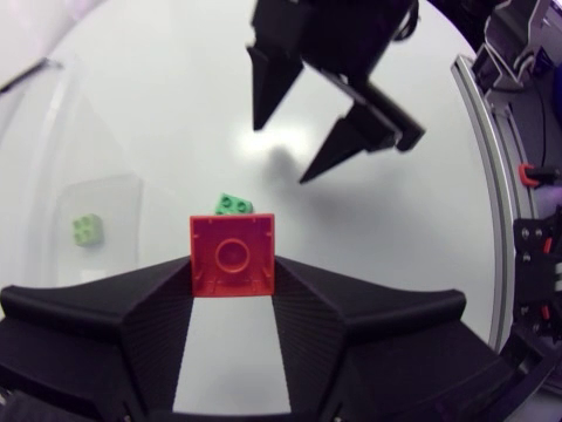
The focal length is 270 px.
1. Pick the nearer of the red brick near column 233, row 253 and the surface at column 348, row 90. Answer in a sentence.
I'd say the red brick near column 233, row 253.
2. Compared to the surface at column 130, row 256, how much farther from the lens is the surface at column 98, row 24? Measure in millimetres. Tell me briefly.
by 144 millimeters
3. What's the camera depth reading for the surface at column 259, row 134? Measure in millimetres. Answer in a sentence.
The camera is 301 millimeters from the surface at column 259, row 134.
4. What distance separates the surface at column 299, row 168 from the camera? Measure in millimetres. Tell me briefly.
Roughly 289 millimeters from the viewpoint.
